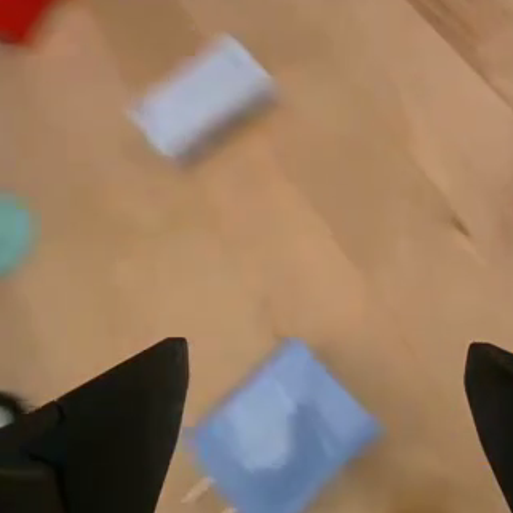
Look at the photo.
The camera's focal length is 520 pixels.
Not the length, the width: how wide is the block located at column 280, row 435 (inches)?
2 inches

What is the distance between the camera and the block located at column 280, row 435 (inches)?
7 inches

